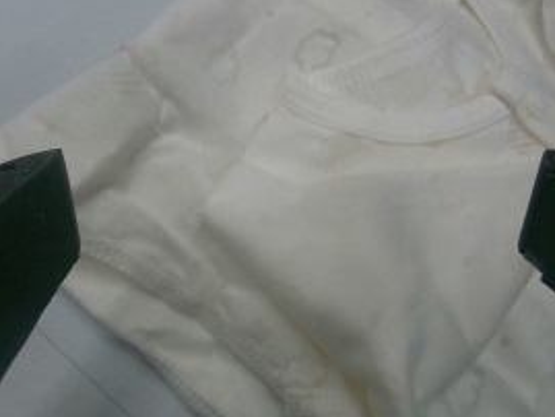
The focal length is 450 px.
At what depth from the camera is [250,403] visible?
0.13m

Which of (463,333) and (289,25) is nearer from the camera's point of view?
(463,333)

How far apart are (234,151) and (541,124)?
12.4 centimetres

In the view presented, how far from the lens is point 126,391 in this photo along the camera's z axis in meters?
0.13

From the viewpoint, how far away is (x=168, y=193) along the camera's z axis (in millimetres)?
148

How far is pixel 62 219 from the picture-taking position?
0.08 meters

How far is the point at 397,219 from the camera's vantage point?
0.16m

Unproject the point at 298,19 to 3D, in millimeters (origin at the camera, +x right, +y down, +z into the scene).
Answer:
(8, -76, 181)

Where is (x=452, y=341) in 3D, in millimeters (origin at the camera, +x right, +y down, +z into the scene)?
(57, 43, 146)

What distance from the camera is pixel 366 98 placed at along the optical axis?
17.0 cm

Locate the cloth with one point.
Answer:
(349, 228)

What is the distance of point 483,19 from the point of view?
0.20 metres

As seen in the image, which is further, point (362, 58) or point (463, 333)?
point (362, 58)

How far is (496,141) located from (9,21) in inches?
7.38

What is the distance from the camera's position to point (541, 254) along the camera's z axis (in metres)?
0.08

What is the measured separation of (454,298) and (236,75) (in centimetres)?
11.1

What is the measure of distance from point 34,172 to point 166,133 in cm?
8.1

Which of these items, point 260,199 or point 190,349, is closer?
point 190,349
